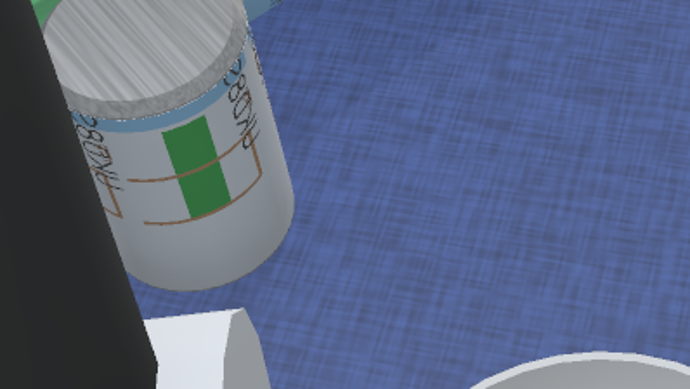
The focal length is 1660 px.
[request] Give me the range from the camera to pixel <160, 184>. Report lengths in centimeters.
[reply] 58.4 centimetres
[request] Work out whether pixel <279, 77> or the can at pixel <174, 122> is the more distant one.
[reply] Pixel <279, 77>
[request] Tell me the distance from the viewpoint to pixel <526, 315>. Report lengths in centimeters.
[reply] 61.3 centimetres
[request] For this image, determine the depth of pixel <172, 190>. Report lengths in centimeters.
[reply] 58.7 centimetres
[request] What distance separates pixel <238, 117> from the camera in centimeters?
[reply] 58.0 centimetres
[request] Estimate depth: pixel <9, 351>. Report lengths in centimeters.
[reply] 37.1 centimetres
